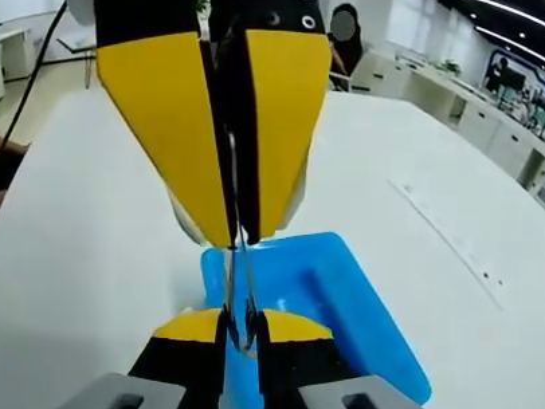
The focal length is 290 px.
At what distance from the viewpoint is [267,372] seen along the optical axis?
0.070 metres

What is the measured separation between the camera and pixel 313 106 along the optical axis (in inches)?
2.36

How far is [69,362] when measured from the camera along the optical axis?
0.146 metres

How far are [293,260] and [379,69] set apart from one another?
4056 millimetres

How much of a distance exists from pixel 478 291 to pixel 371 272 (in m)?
0.168

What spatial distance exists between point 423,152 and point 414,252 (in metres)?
0.370

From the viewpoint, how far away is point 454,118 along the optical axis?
3141 mm

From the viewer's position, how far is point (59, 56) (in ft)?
9.280

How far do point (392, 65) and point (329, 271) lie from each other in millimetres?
3359

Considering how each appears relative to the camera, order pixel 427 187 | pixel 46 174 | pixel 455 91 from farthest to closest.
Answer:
1. pixel 455 91
2. pixel 427 187
3. pixel 46 174

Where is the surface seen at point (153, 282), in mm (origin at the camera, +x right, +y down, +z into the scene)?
(-101, 69, 225)

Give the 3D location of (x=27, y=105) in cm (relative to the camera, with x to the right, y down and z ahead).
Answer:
(-241.0, -94.6, 189.9)

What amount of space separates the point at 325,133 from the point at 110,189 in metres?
0.405

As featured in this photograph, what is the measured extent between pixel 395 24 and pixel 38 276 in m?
5.385

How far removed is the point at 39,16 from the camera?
2.268m

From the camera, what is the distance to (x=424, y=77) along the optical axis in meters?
2.573

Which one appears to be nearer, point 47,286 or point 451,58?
point 47,286

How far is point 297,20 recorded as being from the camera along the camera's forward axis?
55 mm

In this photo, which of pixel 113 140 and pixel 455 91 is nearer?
pixel 113 140

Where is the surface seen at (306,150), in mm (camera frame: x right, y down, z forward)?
(8, -12, 63)

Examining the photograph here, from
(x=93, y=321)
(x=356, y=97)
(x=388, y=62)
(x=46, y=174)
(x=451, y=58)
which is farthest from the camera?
(x=451, y=58)

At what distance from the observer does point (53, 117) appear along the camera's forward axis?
0.404 meters

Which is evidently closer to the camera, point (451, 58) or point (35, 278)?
point (35, 278)
